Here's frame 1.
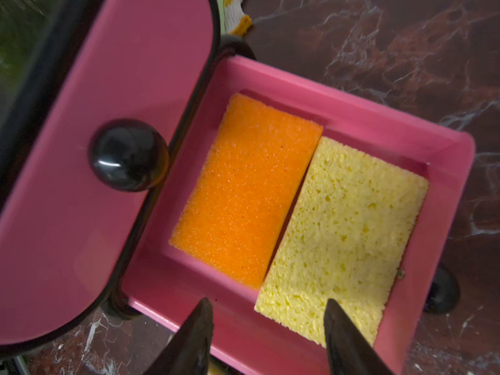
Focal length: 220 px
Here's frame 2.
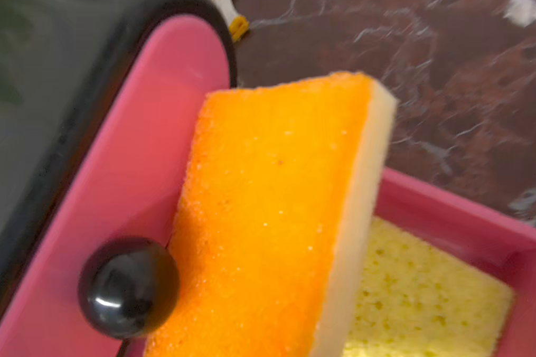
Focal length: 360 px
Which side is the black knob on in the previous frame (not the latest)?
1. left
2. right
1
